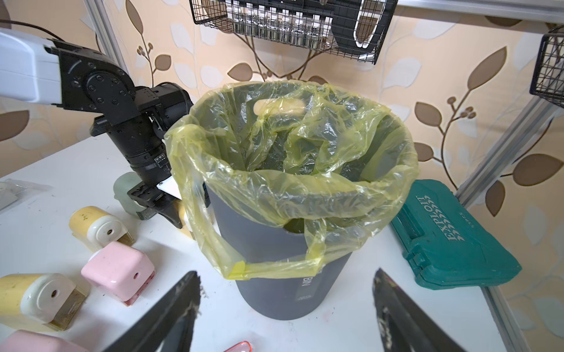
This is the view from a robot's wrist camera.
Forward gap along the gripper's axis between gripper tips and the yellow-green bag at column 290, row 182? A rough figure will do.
5 cm or so.
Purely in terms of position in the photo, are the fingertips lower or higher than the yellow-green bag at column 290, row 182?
In the photo, the fingertips appear lower than the yellow-green bag at column 290, row 182.
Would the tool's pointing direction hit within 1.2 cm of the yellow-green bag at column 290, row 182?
No.
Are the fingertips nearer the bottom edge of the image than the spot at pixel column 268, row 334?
No.
